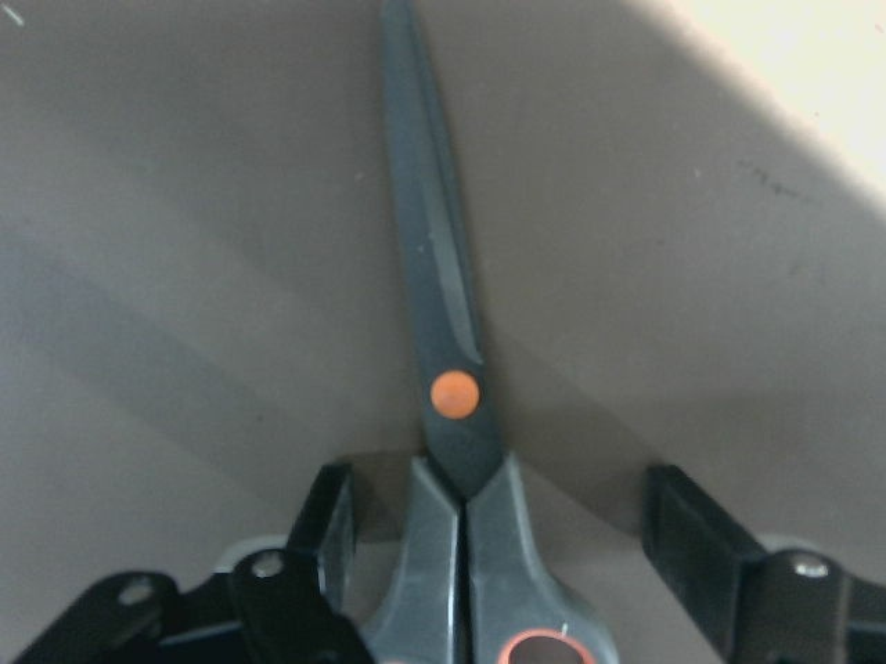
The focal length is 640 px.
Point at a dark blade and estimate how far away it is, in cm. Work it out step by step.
Pixel: (465, 448)
Endpoints: (402, 253), (463, 243)
Size in pixels = √((463 − 402)² + (253 − 243)²) = 62 px
True size ≈ 1.2 cm
Depth = focal length × true size ÷ size in pixels = 640 × 1.2 ÷ 62 = 12.4 cm
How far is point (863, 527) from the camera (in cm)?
12.8
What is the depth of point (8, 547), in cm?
13.9
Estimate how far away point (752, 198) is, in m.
0.120
